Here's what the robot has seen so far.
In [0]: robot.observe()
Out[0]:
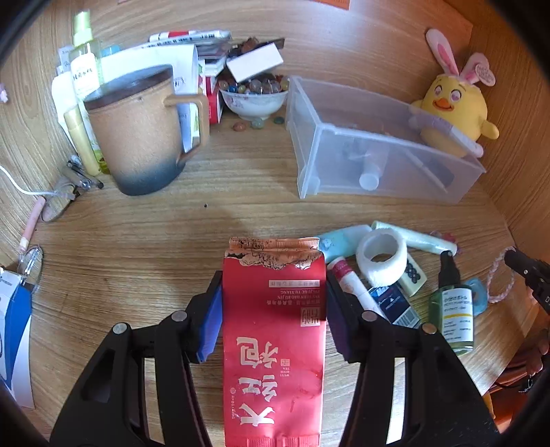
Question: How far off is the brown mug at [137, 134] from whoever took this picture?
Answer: 13.6 cm.

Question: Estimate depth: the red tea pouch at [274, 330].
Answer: About 9.6 cm.

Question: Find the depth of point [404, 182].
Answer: Point [404, 182] sits about 19.6 cm away.

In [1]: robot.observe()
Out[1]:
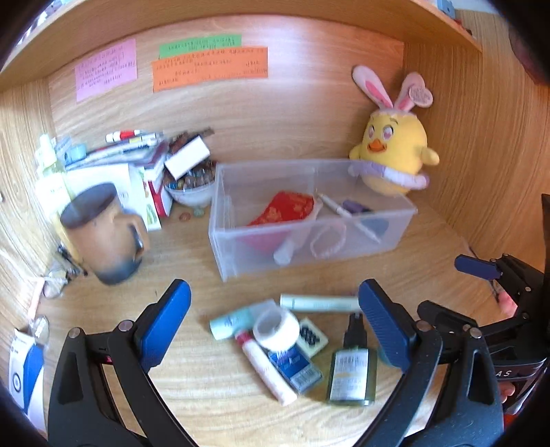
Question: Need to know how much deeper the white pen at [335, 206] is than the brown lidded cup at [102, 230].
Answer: It's 16.4 cm deeper.

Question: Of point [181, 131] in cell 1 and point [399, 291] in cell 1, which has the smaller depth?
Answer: That would be point [399, 291] in cell 1.

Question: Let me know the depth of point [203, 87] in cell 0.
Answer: It's about 21.5 cm away.

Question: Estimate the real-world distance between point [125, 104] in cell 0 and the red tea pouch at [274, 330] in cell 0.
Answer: Roughly 18.3 cm in a straight line.

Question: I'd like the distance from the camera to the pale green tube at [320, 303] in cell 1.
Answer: Close to 20.7 cm.

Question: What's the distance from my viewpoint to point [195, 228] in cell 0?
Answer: Around 17.2 cm.

